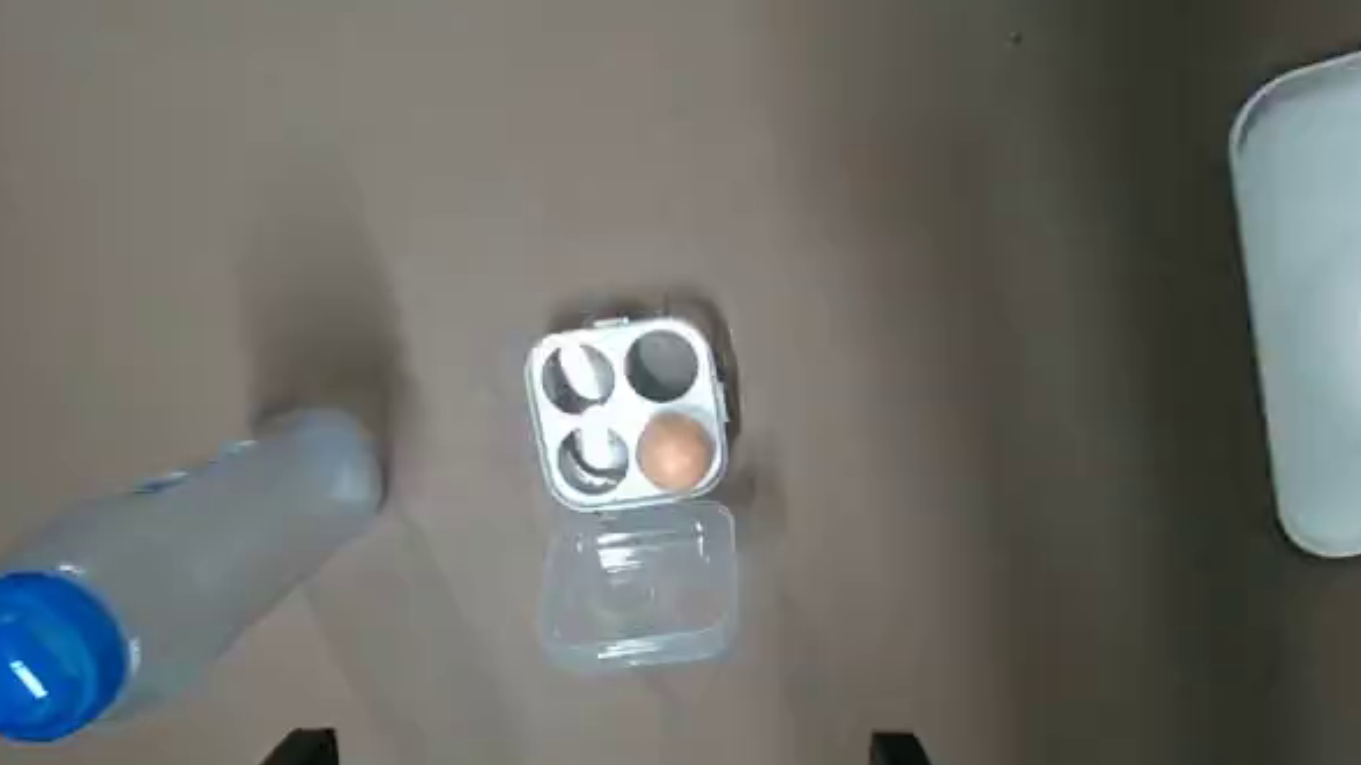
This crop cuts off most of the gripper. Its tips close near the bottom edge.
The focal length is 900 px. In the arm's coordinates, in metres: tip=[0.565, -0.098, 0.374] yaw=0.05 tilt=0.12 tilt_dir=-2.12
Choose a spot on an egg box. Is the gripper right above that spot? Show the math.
Egg box: pixel (624, 413)
Going straight down, the gripper lands at: (697, 401)
Offset right in the image: about -0.040 m
Offset up in the image: about -0.008 m
Image right, in the arm's axes = (cos(yaw), sin(yaw)) = (cos(0.05), sin(0.05)) = (0.999, 0.050)
Image up, in the arm's axes = (-sin(yaw), cos(yaw)) = (-0.050, 0.999)
Move = offset right * image right + offset up * image up = -0.040 * (0.999, 0.050) + (-0.008) * (-0.050, 0.999) = (-0.040, -0.010) m
New position = tip + move = (0.565, -0.098) + (-0.040, -0.010) = (0.525, -0.108) m
Length of the move = sqrt((-0.040)^2 + (-0.010)^2) = 0.041 m
Lined up (within 0.02 m)? 0.041 >= 0.02, so no
